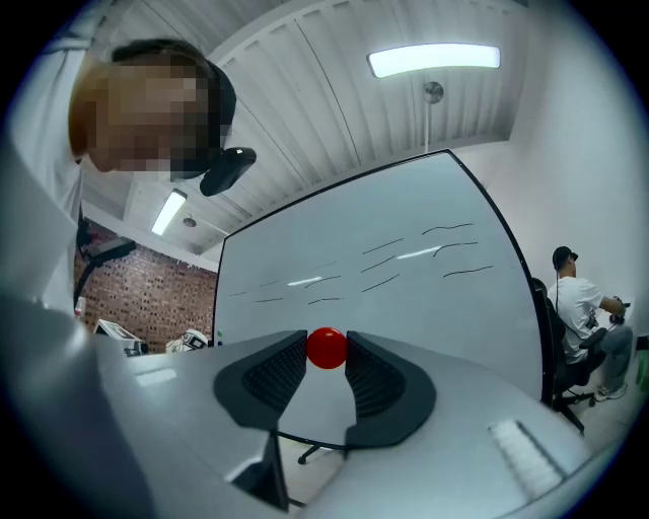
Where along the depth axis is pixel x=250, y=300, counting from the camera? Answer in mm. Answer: Around 557 mm.
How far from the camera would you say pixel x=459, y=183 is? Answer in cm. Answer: Around 36.1 cm.
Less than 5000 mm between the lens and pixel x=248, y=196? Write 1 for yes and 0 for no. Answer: 1
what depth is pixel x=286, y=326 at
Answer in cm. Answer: Around 45.0 cm.
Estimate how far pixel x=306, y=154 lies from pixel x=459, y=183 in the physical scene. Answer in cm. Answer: Around 164.2 cm.
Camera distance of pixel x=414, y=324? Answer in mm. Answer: Around 303 mm.
